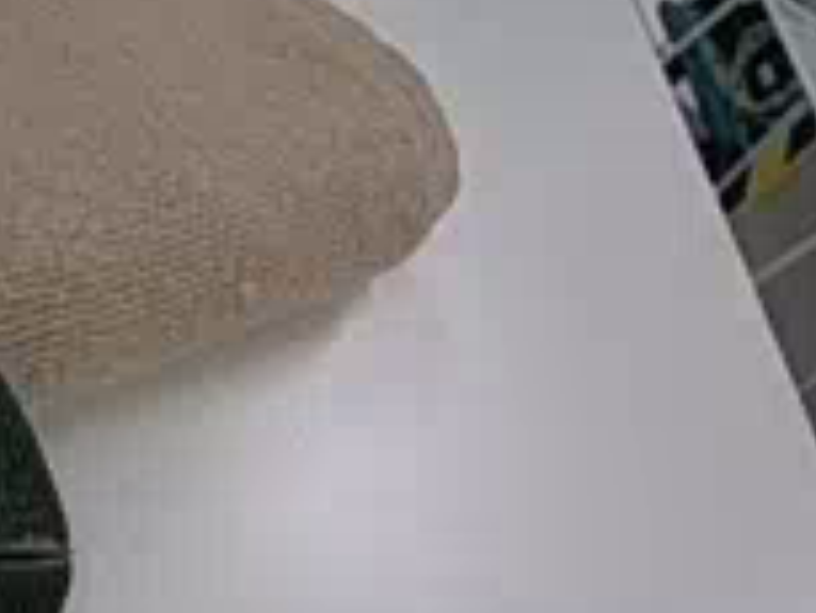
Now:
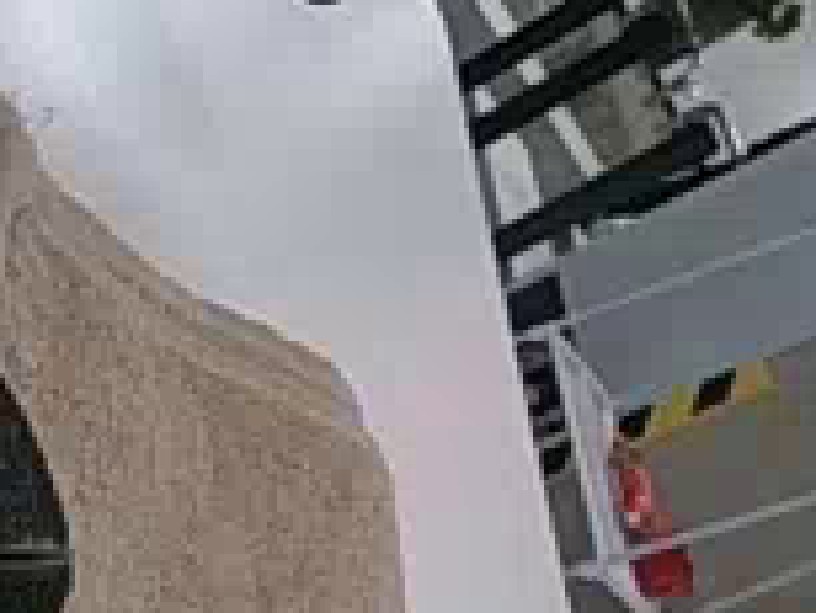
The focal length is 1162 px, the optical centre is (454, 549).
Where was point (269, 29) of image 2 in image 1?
out of view
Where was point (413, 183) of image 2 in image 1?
out of view
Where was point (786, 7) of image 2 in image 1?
out of view
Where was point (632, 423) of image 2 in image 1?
out of view
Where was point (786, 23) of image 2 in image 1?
out of view
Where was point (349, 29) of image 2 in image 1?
out of view
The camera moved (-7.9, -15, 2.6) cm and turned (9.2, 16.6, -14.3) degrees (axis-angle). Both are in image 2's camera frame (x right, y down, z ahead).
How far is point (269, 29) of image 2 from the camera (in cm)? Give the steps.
In image 1: out of view, so can't triangulate
Depth by eye ≈ 50.8 cm
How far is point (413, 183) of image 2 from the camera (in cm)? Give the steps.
In image 1: out of view, so can't triangulate
Depth by eye ≈ 60.2 cm
